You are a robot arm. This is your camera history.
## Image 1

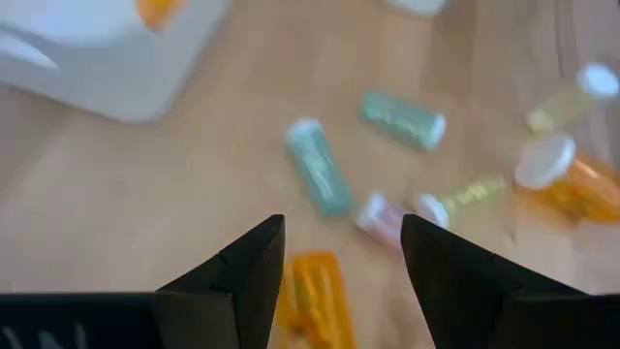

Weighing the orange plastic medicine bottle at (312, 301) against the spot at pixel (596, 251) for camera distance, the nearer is the orange plastic medicine bottle at (312, 301).
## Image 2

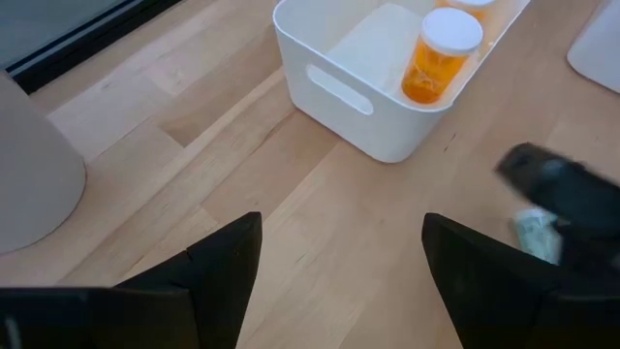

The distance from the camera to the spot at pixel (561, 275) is six centimetres.
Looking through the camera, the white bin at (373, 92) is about nineteen centimetres away.
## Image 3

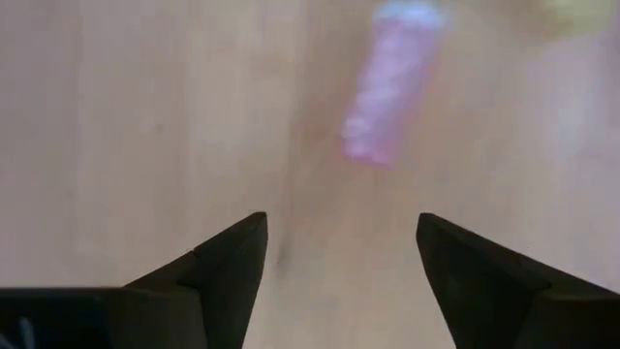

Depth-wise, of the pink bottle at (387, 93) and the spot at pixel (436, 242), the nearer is the spot at pixel (436, 242).
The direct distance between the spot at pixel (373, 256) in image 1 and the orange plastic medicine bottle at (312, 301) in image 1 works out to six centimetres.
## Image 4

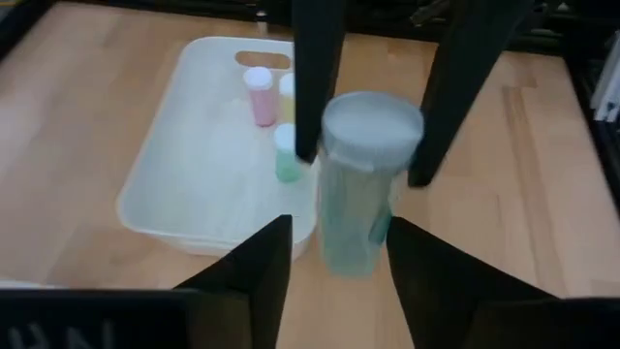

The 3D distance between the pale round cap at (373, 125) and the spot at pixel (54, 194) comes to thirty-six centimetres.
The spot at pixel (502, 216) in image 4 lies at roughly thirty-one centimetres from the camera.
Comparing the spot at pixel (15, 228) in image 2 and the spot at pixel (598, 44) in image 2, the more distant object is the spot at pixel (598, 44) in image 2.
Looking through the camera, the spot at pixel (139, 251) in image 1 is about eighteen centimetres away.
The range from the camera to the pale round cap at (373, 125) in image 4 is eight centimetres.
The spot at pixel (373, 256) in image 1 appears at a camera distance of twenty-one centimetres.
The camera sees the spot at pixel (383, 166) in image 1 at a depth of twenty-four centimetres.
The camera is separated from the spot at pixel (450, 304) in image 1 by seven centimetres.
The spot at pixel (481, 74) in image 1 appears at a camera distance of thirty centimetres.
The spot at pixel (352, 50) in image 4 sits forty-two centimetres from the camera.
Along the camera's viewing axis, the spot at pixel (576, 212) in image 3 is sixteen centimetres out.
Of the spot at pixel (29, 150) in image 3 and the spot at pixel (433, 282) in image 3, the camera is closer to the spot at pixel (433, 282) in image 3.
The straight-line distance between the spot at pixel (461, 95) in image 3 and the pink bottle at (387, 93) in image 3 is four centimetres.
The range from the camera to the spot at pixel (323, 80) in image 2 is twenty-three centimetres.
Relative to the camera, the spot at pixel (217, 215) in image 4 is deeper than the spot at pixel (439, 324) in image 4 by twenty-three centimetres.
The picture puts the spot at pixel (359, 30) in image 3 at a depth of fourteen centimetres.
